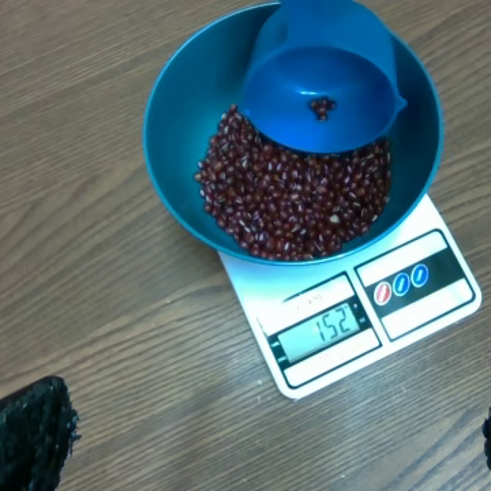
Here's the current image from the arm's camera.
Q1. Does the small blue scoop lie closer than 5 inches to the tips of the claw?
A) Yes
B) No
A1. B

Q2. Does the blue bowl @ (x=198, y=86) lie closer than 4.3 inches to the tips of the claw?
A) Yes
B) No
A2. B

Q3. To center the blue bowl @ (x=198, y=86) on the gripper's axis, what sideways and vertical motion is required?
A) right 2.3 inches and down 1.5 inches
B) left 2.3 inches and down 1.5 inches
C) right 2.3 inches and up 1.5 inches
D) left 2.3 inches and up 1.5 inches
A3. D

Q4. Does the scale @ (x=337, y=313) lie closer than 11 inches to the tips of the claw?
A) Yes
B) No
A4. A

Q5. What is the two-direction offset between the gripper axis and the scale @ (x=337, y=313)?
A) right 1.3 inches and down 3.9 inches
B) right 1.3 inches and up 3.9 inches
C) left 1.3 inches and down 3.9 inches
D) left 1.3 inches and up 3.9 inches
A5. A

